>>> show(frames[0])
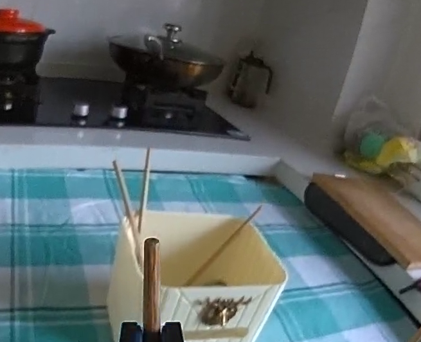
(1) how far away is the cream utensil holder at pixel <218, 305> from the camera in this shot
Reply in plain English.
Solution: Around 0.361 metres.
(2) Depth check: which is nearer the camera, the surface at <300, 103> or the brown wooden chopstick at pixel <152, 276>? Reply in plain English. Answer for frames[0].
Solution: That's the brown wooden chopstick at pixel <152, 276>.
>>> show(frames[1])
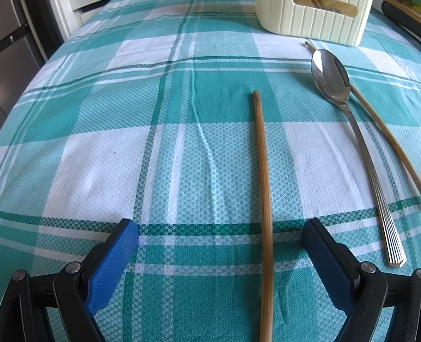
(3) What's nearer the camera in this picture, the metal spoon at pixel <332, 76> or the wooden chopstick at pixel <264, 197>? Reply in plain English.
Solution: The closer one is the wooden chopstick.
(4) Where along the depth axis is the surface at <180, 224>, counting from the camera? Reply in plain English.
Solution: Somewhere near 0.119 metres.
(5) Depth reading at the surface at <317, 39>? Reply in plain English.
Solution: 0.238 metres from the camera.
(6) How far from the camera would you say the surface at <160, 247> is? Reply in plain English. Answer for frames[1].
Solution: Close to 0.112 metres.
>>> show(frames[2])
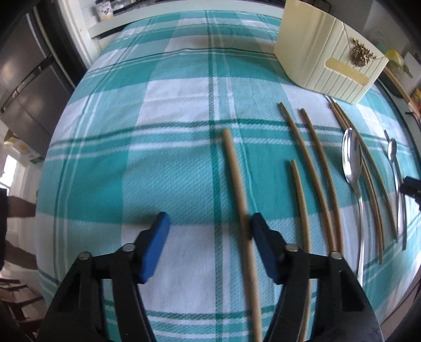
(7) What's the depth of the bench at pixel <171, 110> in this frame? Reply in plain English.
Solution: I'd estimate 0.161 metres.
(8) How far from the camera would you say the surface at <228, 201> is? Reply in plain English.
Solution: About 0.128 metres.
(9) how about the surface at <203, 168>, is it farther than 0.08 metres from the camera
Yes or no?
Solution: Yes.
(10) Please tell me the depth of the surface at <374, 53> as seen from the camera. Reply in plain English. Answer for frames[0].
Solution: I'd say 1.069 metres.
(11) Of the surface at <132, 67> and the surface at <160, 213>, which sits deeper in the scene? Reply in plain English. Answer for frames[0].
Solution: That would be the surface at <132, 67>.
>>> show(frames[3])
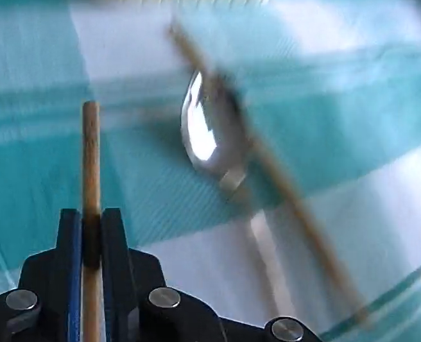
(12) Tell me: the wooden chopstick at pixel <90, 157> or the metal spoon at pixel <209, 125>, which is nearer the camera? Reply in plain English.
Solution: That would be the wooden chopstick.
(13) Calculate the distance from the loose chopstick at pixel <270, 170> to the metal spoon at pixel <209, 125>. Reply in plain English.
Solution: roughly 0.047 metres
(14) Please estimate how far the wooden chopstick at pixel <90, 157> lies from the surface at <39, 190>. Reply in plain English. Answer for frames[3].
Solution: I get 0.065 metres.
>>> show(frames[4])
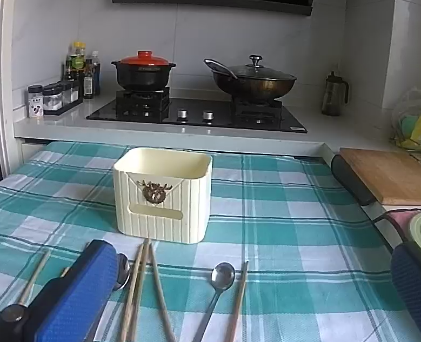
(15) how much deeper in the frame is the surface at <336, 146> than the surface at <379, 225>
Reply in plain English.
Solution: Roughly 0.365 metres farther from the camera.
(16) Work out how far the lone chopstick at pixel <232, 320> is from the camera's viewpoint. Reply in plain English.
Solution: Depth: 0.416 metres.
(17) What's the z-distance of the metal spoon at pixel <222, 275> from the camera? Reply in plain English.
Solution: That's 0.483 metres.
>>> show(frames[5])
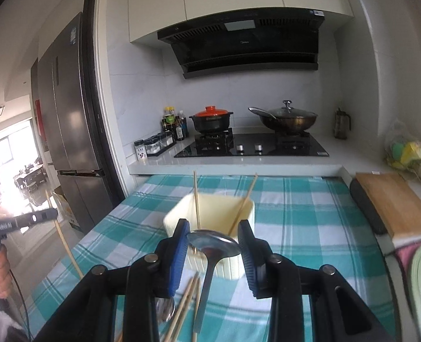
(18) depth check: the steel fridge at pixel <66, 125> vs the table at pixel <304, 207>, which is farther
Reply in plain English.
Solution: I'd go with the steel fridge.
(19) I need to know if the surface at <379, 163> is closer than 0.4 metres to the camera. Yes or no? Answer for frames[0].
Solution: No.
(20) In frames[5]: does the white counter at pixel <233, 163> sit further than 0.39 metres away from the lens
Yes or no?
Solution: Yes.
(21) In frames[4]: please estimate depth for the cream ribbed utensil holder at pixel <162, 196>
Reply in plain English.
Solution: It's 0.546 metres away.
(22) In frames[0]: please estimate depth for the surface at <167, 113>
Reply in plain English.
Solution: I'd estimate 1.017 metres.
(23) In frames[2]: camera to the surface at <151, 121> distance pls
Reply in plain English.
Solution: The depth is 0.156 metres.
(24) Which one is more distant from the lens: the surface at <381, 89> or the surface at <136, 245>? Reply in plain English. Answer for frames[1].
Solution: Probably the surface at <381, 89>.
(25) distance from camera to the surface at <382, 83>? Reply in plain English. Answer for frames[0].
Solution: Close to 1.131 metres.
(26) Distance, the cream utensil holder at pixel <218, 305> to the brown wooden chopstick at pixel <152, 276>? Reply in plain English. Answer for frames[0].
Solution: The distance is about 0.244 metres.
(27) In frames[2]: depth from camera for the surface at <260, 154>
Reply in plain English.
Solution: I'd say 0.143 metres.
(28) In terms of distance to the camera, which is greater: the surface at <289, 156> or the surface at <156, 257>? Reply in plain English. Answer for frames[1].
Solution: It's the surface at <289, 156>.
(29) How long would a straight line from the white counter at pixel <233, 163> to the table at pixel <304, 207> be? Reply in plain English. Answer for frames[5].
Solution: 0.351 metres
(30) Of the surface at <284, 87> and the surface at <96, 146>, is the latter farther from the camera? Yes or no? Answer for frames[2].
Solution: No.
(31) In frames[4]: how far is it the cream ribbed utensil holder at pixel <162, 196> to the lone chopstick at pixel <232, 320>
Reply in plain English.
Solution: About 0.231 metres, straight-line.
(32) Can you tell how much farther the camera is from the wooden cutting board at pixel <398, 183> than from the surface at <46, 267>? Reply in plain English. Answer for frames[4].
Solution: 0.176 metres more distance.
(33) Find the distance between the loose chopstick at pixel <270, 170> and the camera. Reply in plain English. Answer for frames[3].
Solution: The depth is 0.234 metres.
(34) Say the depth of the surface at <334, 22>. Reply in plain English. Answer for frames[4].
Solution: That's 1.376 metres.
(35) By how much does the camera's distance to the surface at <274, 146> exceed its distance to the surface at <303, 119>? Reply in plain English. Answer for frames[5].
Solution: 0.135 metres.
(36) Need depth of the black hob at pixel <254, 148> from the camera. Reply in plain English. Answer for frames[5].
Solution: Close to 0.881 metres.
